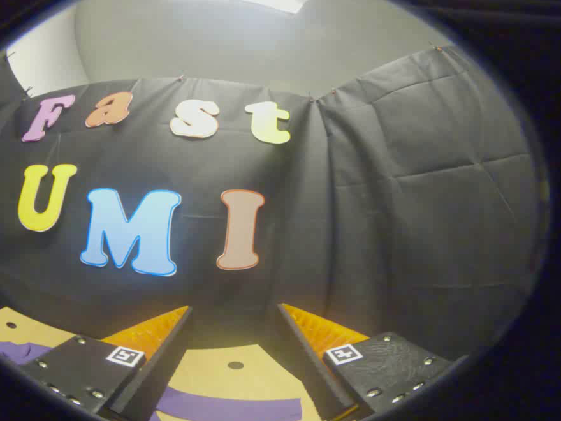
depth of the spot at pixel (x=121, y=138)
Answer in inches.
21.9 inches.
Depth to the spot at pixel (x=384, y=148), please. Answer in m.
0.680 metres.
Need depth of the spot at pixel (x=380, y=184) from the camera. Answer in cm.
67.8 centimetres.
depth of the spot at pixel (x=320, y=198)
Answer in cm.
82.6 centimetres.
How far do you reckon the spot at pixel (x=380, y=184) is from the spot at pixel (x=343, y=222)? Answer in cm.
21.6 centimetres.
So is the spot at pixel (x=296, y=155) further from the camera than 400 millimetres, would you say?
Yes.
